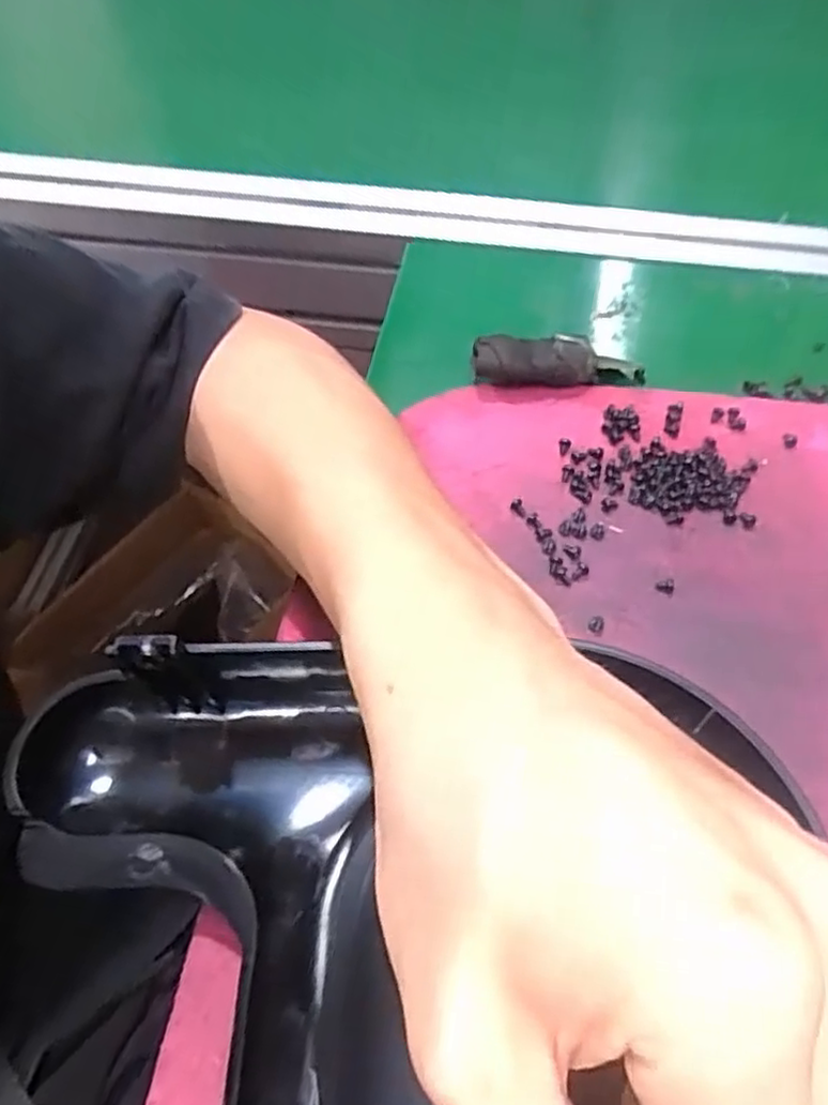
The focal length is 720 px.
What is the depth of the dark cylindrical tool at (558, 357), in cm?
30.9
